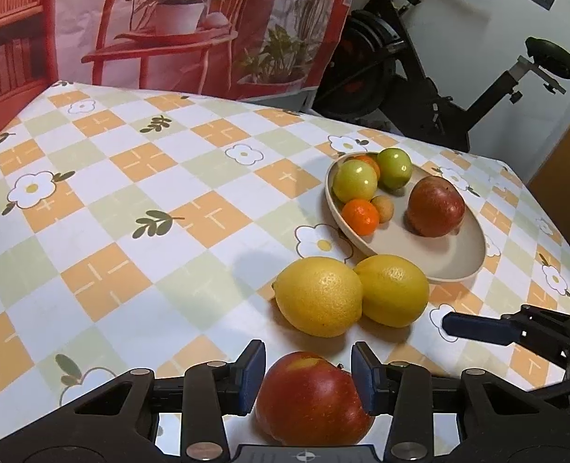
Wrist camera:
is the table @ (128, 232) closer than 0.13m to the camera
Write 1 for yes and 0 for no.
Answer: 0
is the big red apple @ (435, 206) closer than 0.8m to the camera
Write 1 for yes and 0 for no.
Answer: 1
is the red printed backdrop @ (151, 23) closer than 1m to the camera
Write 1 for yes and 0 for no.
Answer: 1
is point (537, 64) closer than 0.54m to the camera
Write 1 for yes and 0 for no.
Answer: 0
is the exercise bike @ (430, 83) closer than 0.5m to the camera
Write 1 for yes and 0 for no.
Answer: 0
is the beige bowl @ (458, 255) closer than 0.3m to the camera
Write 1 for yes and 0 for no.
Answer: 0
